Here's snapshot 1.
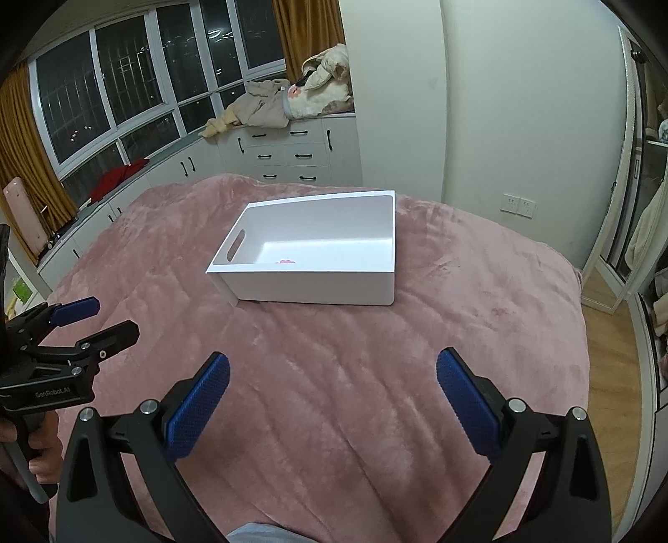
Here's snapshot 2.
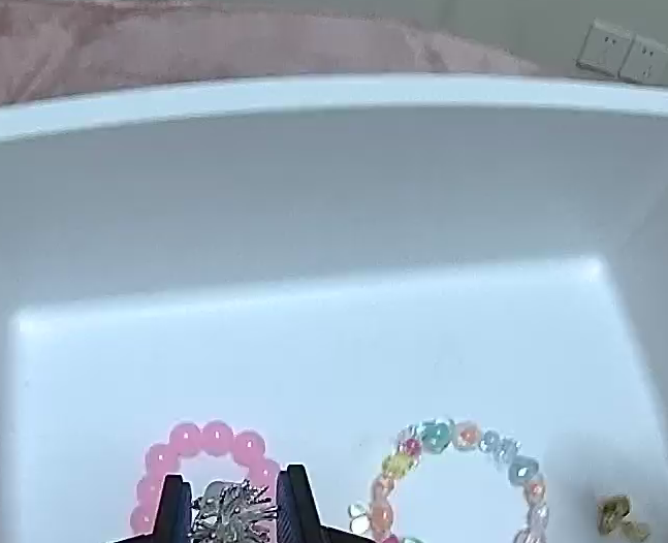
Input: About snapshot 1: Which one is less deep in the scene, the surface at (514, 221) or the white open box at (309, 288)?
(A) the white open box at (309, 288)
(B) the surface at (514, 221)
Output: (A)
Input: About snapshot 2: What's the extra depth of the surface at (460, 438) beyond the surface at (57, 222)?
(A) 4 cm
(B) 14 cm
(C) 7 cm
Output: (A)
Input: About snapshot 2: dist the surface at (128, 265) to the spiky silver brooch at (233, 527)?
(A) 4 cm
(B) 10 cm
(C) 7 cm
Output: (B)
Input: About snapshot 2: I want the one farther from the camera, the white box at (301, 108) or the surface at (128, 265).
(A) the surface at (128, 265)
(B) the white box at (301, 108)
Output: (A)
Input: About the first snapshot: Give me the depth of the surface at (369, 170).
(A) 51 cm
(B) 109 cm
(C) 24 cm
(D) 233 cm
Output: (B)
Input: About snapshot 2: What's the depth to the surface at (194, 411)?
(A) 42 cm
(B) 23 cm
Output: (B)
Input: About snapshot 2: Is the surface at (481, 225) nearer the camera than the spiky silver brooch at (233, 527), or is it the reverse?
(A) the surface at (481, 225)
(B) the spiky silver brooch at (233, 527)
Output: (B)
